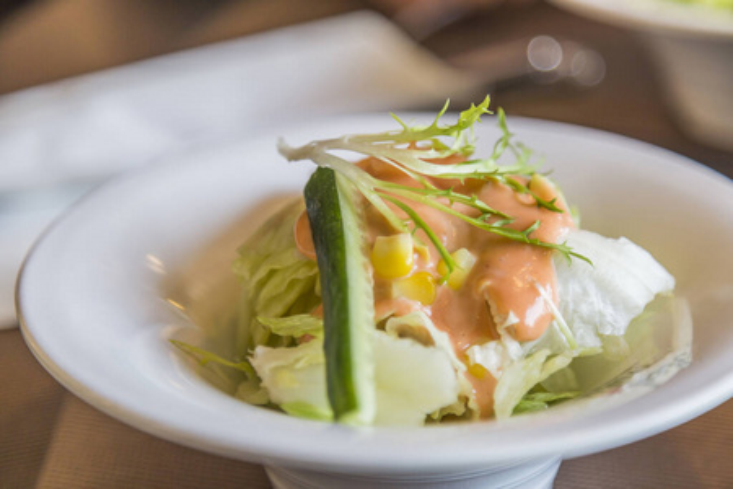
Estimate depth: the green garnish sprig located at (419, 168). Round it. 37 cm
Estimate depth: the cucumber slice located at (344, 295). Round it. 33 cm
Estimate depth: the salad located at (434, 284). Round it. 36 cm
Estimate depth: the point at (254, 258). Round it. 41 cm
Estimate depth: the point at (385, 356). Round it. 33 cm
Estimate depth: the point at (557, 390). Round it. 37 cm
